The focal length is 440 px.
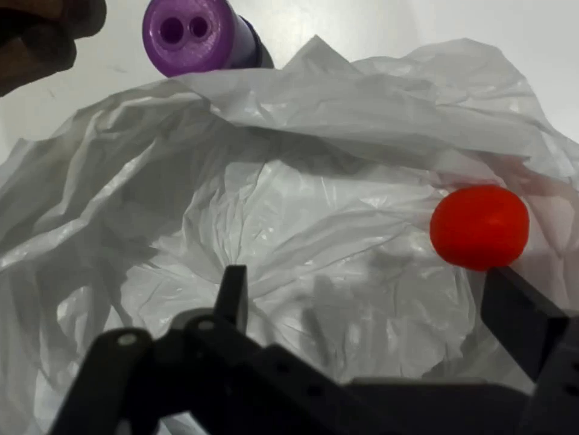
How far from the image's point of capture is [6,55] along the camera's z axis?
25.8 cm

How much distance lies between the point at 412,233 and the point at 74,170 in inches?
6.89

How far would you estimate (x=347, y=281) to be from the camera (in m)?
0.26

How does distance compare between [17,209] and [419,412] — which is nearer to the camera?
[419,412]

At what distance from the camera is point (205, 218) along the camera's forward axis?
26.0cm

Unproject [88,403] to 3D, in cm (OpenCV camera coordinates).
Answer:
(-4.0, 3.7, 8.7)

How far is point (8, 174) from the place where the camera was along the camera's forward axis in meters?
0.17

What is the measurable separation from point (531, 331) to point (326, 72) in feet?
0.37

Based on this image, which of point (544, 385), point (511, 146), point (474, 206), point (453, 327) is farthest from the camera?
point (453, 327)

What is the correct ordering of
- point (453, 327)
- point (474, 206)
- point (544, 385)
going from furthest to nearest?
point (453, 327), point (474, 206), point (544, 385)

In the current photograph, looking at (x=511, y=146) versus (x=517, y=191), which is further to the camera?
(x=517, y=191)

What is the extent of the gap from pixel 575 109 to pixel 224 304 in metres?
0.21

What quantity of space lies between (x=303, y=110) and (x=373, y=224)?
10.8cm

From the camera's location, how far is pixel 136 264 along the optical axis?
0.899 ft

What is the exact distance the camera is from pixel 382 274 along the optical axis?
25.5 centimetres

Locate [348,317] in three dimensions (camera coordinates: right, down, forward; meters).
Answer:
(0.035, 0.059, 0.263)

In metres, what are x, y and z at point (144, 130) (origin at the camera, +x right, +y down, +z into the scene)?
(-0.064, -0.038, 0.194)

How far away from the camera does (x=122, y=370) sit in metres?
0.10

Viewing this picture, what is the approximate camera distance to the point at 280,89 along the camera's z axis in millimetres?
165

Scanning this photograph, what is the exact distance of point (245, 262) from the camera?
0.26m

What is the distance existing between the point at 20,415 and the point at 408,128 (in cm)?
22.6

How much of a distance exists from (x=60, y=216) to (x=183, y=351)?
119 millimetres

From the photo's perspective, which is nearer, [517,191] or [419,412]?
[419,412]
